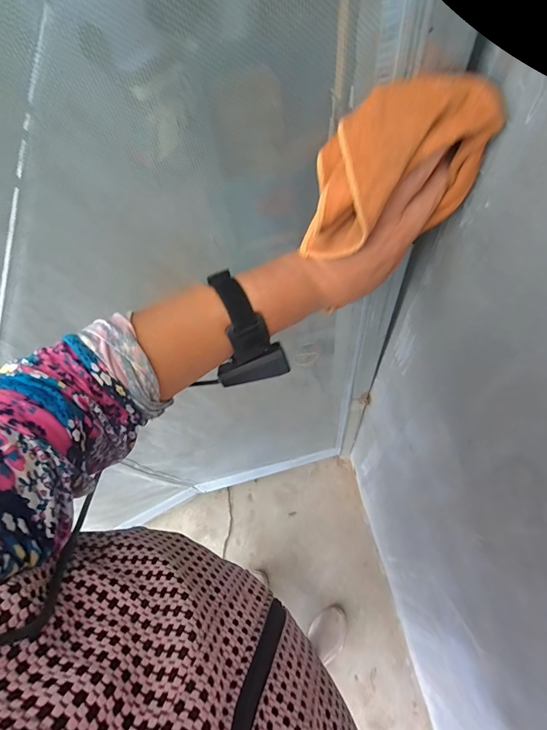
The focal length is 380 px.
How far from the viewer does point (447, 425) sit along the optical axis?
0.487 metres

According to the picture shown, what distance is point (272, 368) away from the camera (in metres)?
0.377

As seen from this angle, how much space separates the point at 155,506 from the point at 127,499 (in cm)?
19.6

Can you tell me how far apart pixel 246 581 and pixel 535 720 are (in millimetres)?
394

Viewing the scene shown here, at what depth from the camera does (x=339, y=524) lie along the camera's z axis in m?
1.212

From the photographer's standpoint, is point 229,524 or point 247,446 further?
point 229,524

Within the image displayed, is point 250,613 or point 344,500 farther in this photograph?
point 344,500

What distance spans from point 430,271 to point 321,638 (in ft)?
3.498

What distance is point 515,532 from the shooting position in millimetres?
381

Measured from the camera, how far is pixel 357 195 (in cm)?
28.3

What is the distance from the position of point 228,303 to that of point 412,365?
33.0 centimetres

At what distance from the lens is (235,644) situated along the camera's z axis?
236 millimetres

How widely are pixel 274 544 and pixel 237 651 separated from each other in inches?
41.86

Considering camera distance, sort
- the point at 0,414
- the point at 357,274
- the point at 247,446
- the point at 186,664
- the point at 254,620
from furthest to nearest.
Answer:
the point at 247,446
the point at 357,274
the point at 254,620
the point at 0,414
the point at 186,664

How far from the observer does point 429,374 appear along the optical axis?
0.495m

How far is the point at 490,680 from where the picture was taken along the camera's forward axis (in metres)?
0.516

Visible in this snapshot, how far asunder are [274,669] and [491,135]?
1.282 ft

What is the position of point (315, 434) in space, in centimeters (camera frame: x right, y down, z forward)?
(11.3, 18.7, 101.8)

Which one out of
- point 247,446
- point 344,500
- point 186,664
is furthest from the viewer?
point 344,500

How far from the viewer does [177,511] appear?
4.261 ft

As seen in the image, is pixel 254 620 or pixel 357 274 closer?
pixel 254 620

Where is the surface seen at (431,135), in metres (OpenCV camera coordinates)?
(0.108, -0.157, 0.259)

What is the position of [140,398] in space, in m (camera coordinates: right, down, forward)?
(-0.107, 0.027, 0.305)
